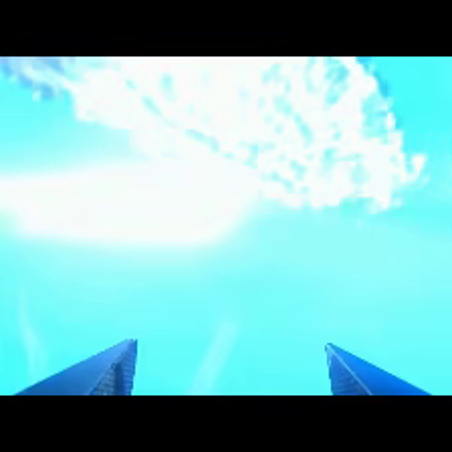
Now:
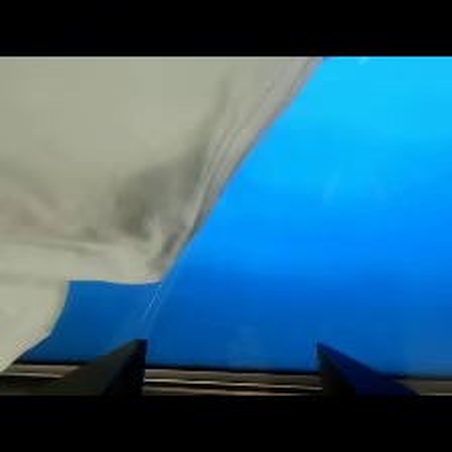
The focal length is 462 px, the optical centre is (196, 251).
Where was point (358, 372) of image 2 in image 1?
on the gripper
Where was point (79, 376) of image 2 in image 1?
on the gripper
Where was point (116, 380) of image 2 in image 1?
on the gripper
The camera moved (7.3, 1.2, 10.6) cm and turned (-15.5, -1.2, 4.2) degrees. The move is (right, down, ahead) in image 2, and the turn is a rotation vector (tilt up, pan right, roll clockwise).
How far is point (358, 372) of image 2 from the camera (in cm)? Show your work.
Match in image 1: it moves with the camera, so can't triangulate
Depth by eye ~ 13.3 cm
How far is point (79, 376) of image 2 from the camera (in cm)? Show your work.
Match in image 1: it moves with the camera, so can't triangulate
Depth by eye ~ 12.5 cm
